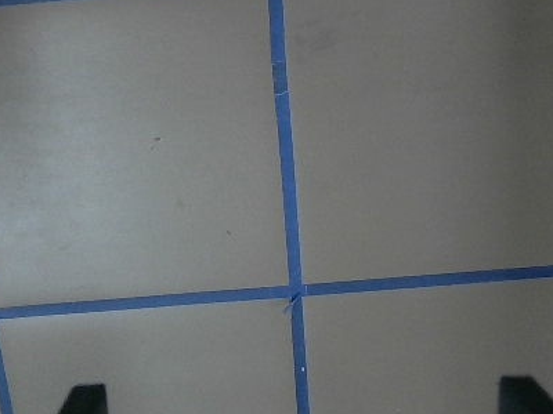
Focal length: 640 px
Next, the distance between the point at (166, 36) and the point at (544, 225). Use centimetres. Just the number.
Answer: 31
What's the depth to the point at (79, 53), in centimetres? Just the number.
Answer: 45
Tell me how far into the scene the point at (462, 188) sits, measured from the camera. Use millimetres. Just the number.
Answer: 484
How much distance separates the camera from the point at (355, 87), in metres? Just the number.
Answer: 0.46
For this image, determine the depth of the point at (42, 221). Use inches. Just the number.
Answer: 19
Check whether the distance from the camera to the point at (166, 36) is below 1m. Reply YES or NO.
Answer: YES
